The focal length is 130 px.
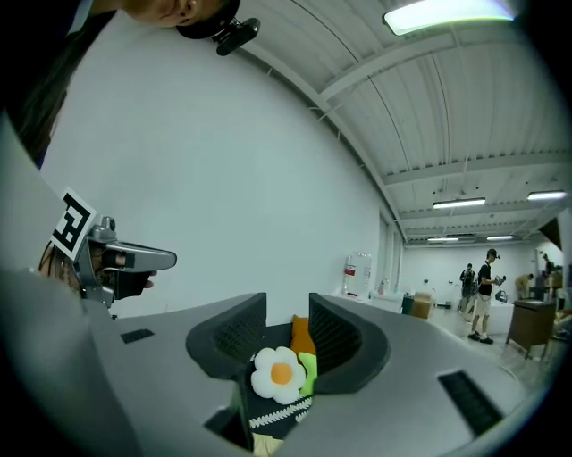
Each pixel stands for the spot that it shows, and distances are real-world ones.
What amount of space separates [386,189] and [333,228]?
183.4cm

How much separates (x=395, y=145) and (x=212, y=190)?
2314mm

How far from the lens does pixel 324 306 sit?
3.00 inches

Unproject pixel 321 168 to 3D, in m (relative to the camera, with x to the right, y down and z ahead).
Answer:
(0.314, -0.564, 1.199)

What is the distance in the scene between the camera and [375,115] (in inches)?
46.11

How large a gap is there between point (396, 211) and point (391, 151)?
178.2 cm

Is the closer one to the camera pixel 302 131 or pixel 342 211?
pixel 302 131

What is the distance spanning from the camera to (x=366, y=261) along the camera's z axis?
1.205 m

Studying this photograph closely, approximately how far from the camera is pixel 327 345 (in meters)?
0.071

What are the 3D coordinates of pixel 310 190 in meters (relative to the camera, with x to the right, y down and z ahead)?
(0.184, -0.305, 1.076)

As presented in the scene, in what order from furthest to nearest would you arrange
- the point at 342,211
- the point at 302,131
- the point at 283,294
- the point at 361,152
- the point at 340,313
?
the point at 361,152
the point at 342,211
the point at 302,131
the point at 283,294
the point at 340,313

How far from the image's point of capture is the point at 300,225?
979 mm

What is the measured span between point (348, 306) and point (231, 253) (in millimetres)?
676

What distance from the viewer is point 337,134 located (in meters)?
1.496

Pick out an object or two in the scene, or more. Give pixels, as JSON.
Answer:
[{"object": "shorts", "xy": [264, 443]}]

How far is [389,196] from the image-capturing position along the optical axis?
2316mm

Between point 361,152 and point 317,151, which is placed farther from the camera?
point 361,152

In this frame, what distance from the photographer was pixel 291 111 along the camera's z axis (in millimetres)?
1012
